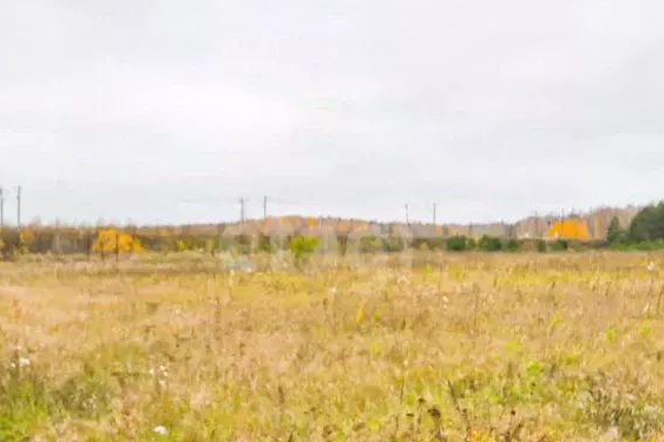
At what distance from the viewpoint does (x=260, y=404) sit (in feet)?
15.0

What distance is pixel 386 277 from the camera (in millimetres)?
14239

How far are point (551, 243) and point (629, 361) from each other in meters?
57.2

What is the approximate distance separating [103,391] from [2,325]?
4186 mm

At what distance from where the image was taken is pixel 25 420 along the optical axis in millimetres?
4775

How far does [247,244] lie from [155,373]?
29.7m

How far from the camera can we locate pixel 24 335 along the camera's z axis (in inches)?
299

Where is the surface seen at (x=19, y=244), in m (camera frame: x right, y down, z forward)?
(-33.72, 2.68, 56.47)

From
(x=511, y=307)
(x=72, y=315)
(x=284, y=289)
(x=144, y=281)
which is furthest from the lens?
(x=144, y=281)

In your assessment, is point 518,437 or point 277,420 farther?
point 277,420

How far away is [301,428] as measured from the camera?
13.1 feet

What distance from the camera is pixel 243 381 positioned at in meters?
5.24

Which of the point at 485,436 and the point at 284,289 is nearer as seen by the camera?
the point at 485,436

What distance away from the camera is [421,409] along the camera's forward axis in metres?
4.24

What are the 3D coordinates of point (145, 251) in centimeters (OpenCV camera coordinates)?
(-2018, 346, 5687)

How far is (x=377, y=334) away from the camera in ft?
24.3

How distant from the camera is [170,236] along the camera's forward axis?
66618 millimetres

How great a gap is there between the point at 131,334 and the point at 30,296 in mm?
7961

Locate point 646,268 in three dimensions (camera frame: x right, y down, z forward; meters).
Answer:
(8.67, 1.35, 14.97)

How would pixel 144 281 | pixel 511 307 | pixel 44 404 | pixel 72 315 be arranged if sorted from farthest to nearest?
pixel 144 281 → pixel 72 315 → pixel 511 307 → pixel 44 404

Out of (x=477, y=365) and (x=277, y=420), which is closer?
(x=277, y=420)

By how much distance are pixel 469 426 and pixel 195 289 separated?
39.7 ft

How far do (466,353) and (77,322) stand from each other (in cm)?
696
